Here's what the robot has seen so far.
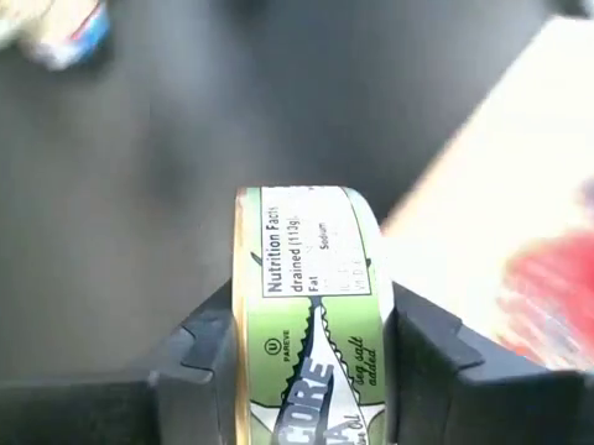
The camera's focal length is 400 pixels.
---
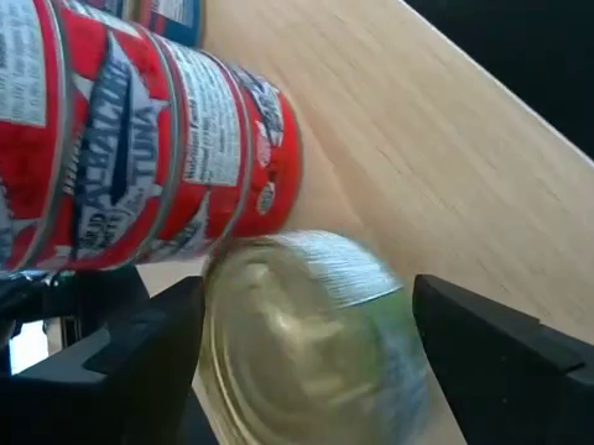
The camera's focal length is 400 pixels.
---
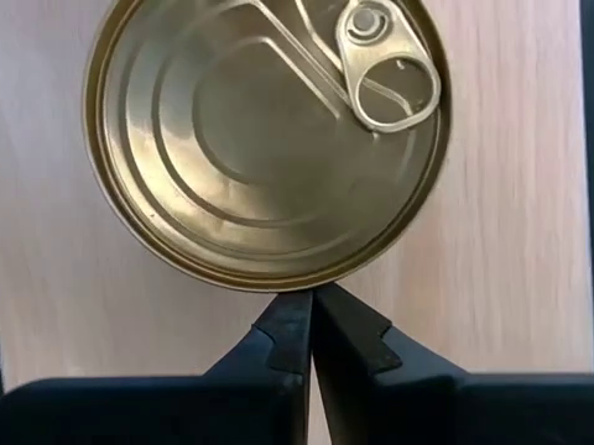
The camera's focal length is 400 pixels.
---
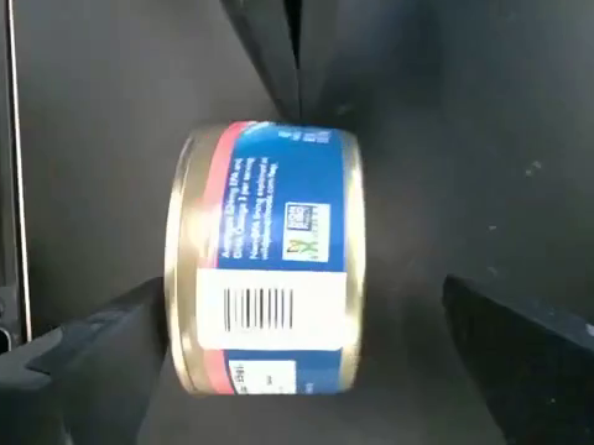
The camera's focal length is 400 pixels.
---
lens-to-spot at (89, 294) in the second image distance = 56.3 centimetres
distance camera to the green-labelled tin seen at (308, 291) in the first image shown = 8.2 centimetres
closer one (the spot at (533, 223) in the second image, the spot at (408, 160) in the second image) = The spot at (533, 223) in the second image
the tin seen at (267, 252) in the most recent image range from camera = 8.7 centimetres
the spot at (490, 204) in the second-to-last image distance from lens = 13.1 centimetres
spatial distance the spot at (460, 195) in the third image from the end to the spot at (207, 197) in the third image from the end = 8.0 centimetres
